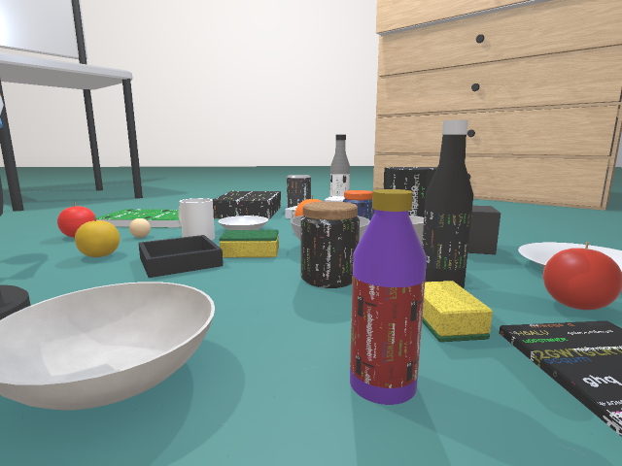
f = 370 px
Taking depth into account, what's the distance between point column 65, row 317 and the mug at column 196, row 217? (Unit: cm) Just the number.

42.0

Is point column 620, row 263 nearer than 110 cm to the camera or not? Write 1 for yes and 0 for no.

1

Could you work out the distance between the book at column 151, row 216 and the bowl at column 243, row 221? (Unit: cm) Just the number.

24.9

If I'm looking through this camera, how far away is the mug at column 196, row 217? (Unit: cm) Just the number.

77.4

The bottle at column 387, row 302: more than 10 cm from the lens or not? Write 1 for yes and 0 for no.

1

